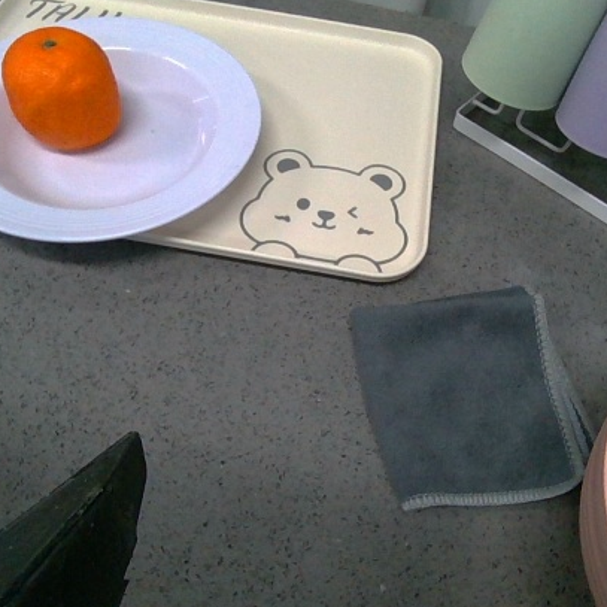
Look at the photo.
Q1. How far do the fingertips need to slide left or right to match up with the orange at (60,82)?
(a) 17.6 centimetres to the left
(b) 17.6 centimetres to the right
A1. a

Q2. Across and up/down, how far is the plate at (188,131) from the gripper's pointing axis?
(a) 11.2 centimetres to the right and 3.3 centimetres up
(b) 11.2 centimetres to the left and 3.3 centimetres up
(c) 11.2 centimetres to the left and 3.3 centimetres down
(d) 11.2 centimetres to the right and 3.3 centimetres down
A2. c

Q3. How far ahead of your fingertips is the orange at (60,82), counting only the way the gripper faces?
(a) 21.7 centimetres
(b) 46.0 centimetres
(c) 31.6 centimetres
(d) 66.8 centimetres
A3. c

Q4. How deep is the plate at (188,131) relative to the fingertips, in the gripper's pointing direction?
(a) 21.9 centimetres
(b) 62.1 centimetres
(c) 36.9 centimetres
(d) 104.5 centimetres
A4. c

